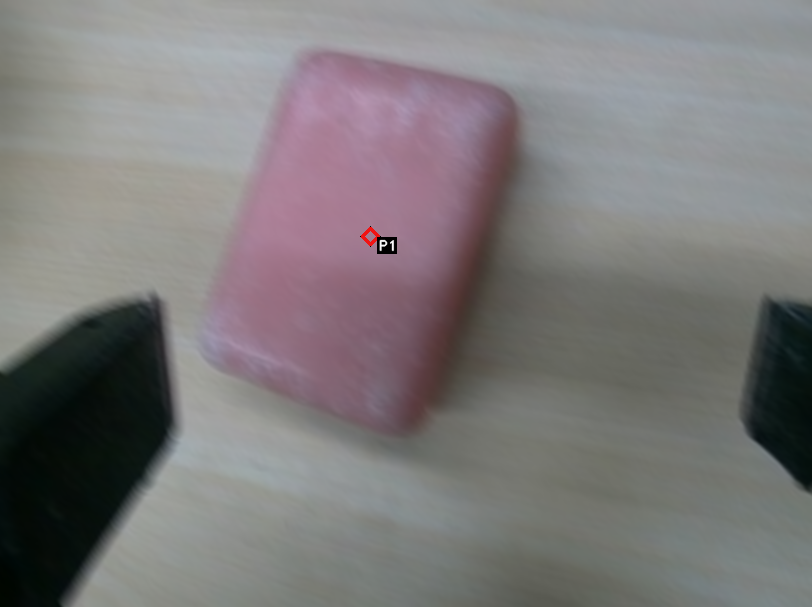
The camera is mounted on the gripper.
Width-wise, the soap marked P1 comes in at 52mm.
